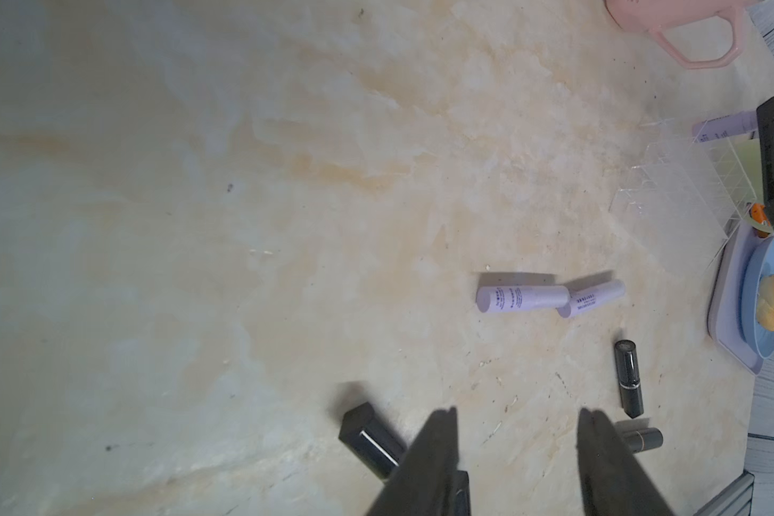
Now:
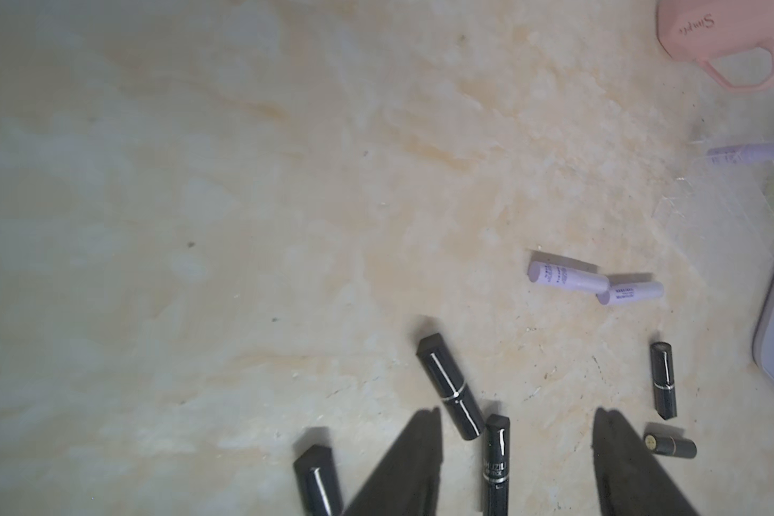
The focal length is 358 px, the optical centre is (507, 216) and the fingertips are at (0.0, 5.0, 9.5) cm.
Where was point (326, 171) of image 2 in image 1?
[167, 221]
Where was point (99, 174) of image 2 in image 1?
out of view
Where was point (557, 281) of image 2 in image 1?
[511, 307]
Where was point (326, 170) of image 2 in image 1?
[166, 219]
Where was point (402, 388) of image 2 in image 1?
[326, 478]
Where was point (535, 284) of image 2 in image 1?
[486, 313]
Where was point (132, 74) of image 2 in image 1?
out of view
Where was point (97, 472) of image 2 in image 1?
out of view
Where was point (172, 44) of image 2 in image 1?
out of view
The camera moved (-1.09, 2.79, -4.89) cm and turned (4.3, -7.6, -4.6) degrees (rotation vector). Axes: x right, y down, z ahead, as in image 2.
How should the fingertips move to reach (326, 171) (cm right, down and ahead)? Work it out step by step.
In image 1: (167, 221)
Lens distortion: small
With the camera's turn undone = (167, 221) rotated by (-4.3, 7.6, 4.6) degrees = (247, 223)
Parallax in x = 247 - 326 = -79 px
Pixels from centre = 247 - 507 = -260 px
Depth = (focal length · move right - pixels from centre · move ahead) / parallax = (358 · (-1.09) - (-260) · (-4.89)) / (-79) = (-390.22 - 1271.4) / (-79) = -1661.62 / (-79) = 21.0 cm
Right of the camera ≈ -10.7 cm
Down from the camera ≈ -2.5 cm
Offset = (right, down, depth) - fingertips = (-10.7, -2.5, 21.0) - (0.0, 5.0, 9.5) = (-10.7, -7.5, 11.5) cm
Is that point where the fingertips would close? no
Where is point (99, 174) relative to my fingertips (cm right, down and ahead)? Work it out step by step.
In image 1: out of view, so can't triangulate
Depth by eye ≈ 15.9 cm
Right of the camera = (x - centre x) · depth / focal length = (99 - 507) · 15.9 / 358 = -18.1 cm
Down from the camera = (y - centre y) · depth / focal length = (174 - 216) · 15.9 / 358 = -1.9 cm
Offset = (right, down, depth) - fingertips = (-18.1, -1.9, 15.9) - (0.0, 5.0, 9.5) = (-18.1, -6.9, 6.4) cm
Is that point where the fingertips would close? no
